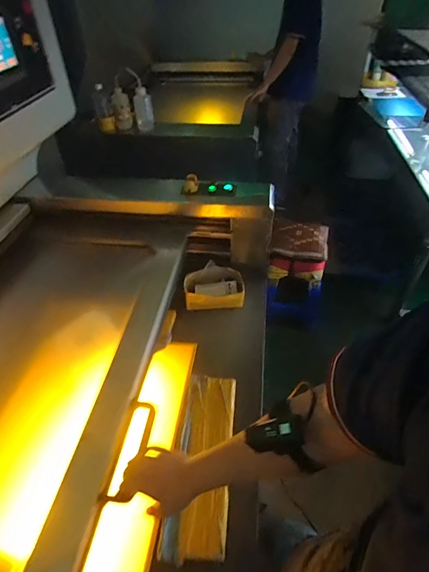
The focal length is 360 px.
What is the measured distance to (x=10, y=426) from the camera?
897mm

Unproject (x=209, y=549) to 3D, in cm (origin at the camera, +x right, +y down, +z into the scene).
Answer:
(-1.0, 50.8, 69.0)

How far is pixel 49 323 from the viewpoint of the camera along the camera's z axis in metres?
1.01

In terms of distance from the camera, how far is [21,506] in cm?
79.6

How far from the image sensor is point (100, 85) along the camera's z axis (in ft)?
5.21

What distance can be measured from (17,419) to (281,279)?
4.619 ft

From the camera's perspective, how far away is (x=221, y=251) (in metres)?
1.28

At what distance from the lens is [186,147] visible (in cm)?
179.5

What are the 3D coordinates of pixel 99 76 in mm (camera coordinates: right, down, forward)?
(-508, -926, 1580)

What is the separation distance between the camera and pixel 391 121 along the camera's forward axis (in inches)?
95.57

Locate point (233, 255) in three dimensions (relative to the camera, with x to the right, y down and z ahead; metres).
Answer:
(0.070, -0.110, 1.286)

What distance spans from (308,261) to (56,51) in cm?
137.7

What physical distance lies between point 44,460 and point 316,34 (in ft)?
8.83

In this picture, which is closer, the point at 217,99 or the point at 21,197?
the point at 21,197

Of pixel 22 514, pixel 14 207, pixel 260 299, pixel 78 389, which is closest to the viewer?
pixel 22 514

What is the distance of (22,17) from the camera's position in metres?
0.86

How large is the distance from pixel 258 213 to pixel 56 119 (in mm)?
739

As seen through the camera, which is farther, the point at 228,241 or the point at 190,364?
the point at 228,241

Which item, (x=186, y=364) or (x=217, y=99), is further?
(x=217, y=99)

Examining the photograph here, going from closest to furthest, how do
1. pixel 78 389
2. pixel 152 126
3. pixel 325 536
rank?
1. pixel 325 536
2. pixel 78 389
3. pixel 152 126

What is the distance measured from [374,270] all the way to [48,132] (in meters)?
1.76

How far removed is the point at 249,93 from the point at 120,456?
2.27m

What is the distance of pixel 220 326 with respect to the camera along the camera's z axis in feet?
4.00
